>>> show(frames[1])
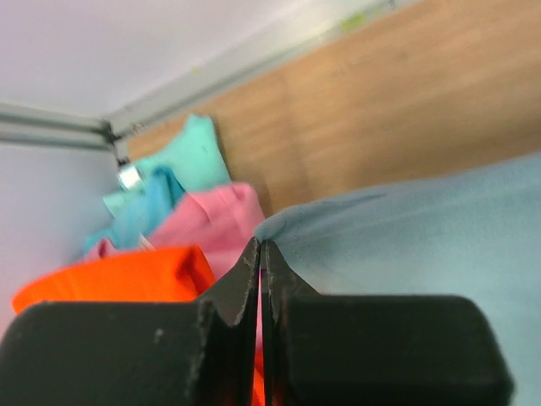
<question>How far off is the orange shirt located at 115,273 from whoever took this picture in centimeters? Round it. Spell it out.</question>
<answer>Twenty-one centimetres.</answer>
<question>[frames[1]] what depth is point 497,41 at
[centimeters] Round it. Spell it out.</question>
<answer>Nineteen centimetres.</answer>
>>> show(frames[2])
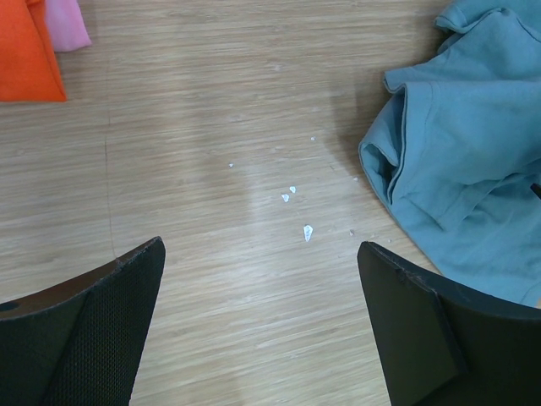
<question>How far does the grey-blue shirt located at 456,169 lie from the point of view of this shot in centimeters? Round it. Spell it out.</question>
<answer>Thirty-three centimetres.</answer>
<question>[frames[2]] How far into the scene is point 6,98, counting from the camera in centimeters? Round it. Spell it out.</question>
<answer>Twenty-two centimetres.</answer>
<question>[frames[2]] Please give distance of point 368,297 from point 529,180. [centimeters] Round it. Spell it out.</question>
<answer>Thirty-three centimetres.</answer>
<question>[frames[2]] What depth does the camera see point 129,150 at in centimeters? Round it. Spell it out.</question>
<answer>Twenty-eight centimetres.</answer>
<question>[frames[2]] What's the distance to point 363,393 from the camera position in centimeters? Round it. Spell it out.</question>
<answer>Thirty-six centimetres.</answer>
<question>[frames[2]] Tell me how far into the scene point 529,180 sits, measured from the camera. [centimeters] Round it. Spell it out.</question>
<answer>Thirty-six centimetres.</answer>
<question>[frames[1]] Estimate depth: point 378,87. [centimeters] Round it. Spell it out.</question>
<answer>Twenty-two centimetres.</answer>
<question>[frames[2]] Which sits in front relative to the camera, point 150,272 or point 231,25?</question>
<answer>Point 150,272.</answer>
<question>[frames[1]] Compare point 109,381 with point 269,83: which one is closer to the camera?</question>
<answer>Point 109,381.</answer>
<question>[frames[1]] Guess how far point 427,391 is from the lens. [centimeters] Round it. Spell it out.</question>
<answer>Three centimetres.</answer>
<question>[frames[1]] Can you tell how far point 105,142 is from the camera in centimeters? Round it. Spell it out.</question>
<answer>Thirty-nine centimetres.</answer>
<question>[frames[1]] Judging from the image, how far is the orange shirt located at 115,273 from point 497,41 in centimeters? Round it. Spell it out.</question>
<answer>Twenty-six centimetres.</answer>
